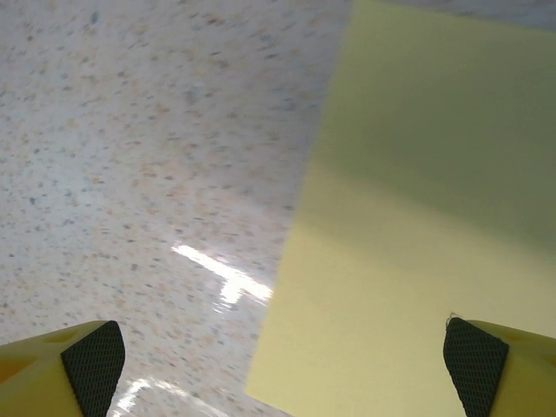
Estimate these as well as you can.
Prompt: Which of these is closer to the viewer: the speckled table at (130,130) or point (461,212)? Reply in plain English.
Response: Point (461,212) is the nearer one.

Prompt: Range to point (285,362)? Answer in centimeters. Reply in plain English.
Response: 16.6 cm.

Prompt: From this vantage point, how far off is point (380,196)? Answer in centimeters. Reply in plain English.
Response: That's 14.1 cm.

Prompt: Tell me the distance from the viewpoint to point (446,211). Answer in centimeters. Reply in plain English.
Response: Point (446,211) sits about 13.6 cm away.

